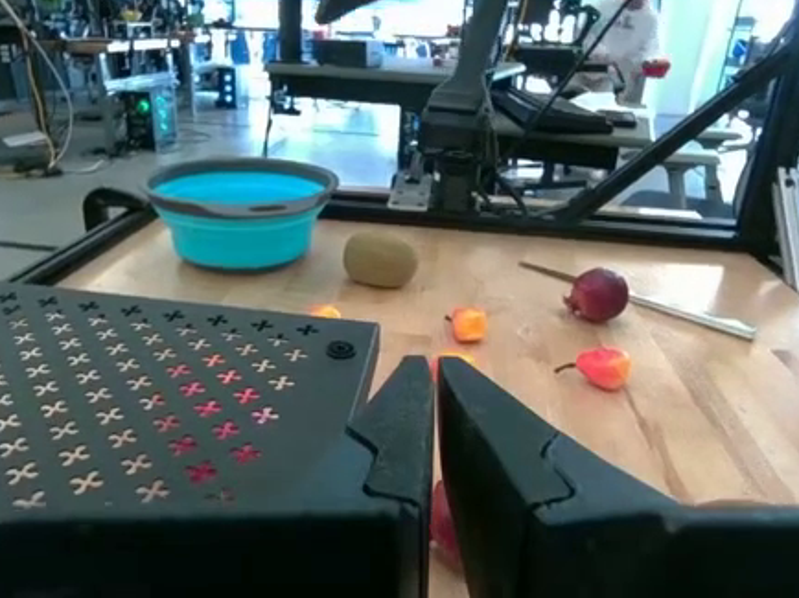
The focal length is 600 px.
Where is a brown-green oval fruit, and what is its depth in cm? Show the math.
Pixel: (380, 258)
Edges: (345, 255), (416, 264)
Apparent size = √((416 - 345)² + (264 - 255)²) = 72 px
Actual size ≈ 6.8 cm
Distance = focal length · actual size / apparent size = 600 · 6.8 / 72 = 56.7 cm
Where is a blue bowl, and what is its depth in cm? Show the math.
Pixel: (236, 205)
Edges: (159, 214), (317, 214)
Apparent size = 317 - 159 = 158 px
Actual size ≈ 15.0 cm
Distance = focal length · actual size / apparent size = 600 · 15.0 / 158 = 57.0 cm
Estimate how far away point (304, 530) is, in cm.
3.5
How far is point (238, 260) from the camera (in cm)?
57.8
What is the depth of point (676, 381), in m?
0.435
